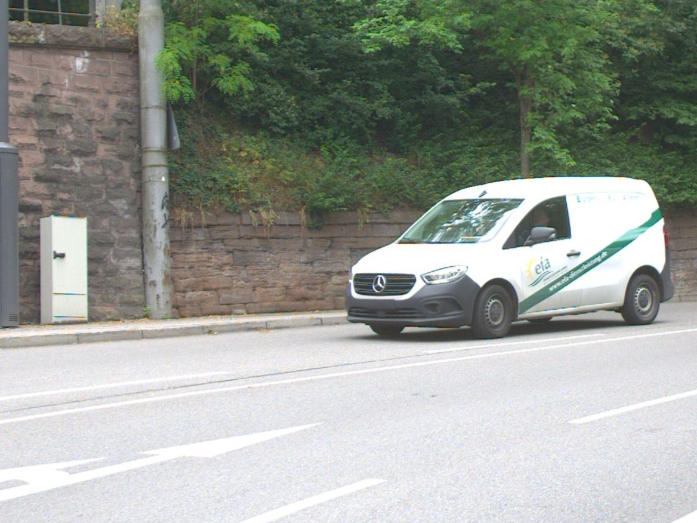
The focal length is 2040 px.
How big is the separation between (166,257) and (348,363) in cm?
917

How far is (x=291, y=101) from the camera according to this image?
31.4 metres

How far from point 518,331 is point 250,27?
28.9 ft

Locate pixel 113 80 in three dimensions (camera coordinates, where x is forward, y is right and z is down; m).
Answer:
(28.48, -3.27, -2.49)

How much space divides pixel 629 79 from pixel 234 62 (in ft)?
26.0

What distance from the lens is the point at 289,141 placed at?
31.5 m

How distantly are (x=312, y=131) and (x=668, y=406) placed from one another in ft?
57.1

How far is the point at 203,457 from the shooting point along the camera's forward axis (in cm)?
1267

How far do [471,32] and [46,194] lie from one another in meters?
8.94

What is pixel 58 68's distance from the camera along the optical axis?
91.7 feet

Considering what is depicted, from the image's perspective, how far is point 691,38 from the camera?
3611 cm

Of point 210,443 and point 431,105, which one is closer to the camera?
point 210,443

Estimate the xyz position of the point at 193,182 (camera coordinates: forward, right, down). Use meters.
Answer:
(29.54, -2.23, -1.13)

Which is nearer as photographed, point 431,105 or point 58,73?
point 58,73

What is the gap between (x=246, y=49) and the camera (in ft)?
102

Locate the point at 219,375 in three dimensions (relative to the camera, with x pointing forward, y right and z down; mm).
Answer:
(18353, -1152, 1013)

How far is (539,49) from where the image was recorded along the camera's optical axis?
29.6m

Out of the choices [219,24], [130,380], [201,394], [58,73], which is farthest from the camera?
[219,24]

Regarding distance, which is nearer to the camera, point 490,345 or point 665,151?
point 490,345

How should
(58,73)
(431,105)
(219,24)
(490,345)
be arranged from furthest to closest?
(431,105) > (219,24) > (58,73) > (490,345)

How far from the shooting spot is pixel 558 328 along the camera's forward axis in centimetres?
2464

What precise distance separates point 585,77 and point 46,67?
33.0 ft

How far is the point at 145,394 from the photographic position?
655 inches
